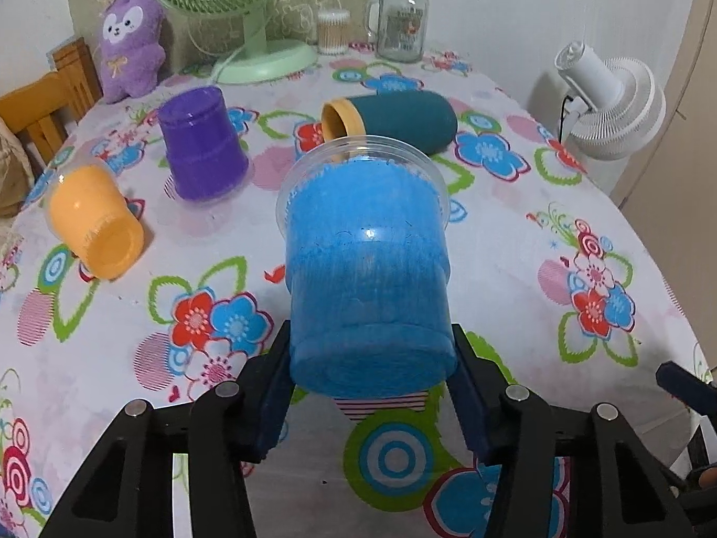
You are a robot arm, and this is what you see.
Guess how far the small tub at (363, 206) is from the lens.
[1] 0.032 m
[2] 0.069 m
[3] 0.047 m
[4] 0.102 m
[4] 0.102 m

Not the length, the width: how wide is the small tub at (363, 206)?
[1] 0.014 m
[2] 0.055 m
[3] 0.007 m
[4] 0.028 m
[2] 0.055 m

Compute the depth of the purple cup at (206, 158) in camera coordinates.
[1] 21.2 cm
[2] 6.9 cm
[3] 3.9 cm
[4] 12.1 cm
[1] 21.2 cm

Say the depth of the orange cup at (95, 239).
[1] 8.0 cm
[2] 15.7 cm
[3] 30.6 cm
[2] 15.7 cm

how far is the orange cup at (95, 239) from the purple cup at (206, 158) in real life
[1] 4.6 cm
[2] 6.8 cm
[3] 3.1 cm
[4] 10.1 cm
[4] 10.1 cm

